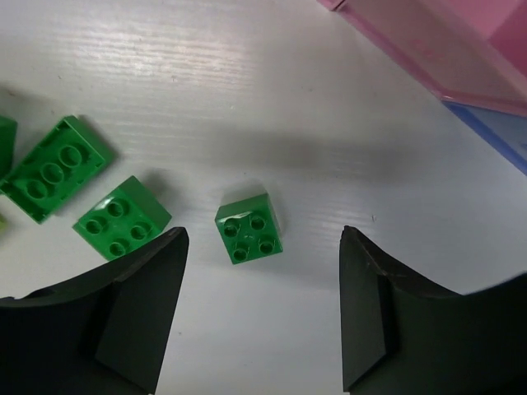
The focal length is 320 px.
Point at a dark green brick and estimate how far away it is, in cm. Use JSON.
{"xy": [245, 222], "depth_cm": 18.1}
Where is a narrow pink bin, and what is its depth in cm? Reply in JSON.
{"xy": [464, 47], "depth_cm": 10.0}
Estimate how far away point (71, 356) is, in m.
0.068
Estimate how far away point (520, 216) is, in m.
0.196
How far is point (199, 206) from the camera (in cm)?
19.9
